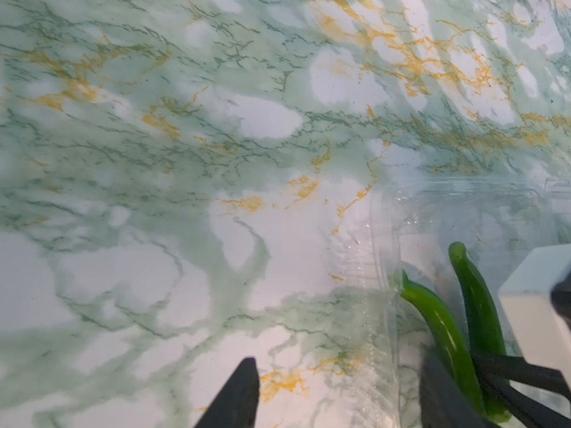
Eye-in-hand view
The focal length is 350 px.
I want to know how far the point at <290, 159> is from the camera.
20.1 centimeters.
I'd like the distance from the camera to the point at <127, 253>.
16.6 centimeters.
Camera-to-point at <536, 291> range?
10.4 centimeters.
